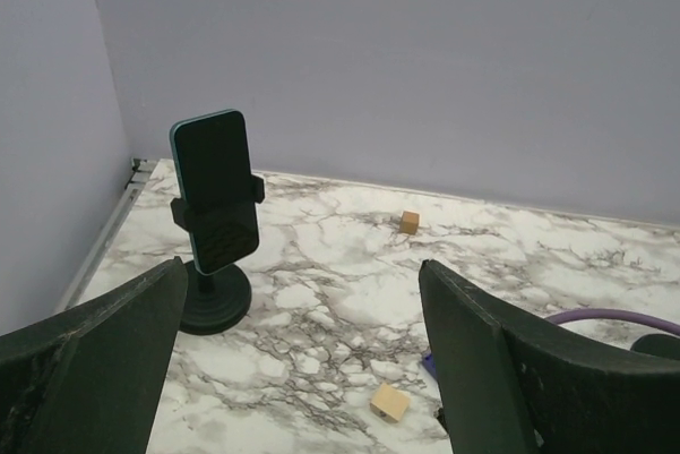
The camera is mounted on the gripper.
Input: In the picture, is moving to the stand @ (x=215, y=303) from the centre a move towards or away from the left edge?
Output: towards
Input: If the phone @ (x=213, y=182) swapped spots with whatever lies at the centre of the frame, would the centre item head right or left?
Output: left
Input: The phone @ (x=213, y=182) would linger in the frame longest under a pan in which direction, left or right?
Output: left
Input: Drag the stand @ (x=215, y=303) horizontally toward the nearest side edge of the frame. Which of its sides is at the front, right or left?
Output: left
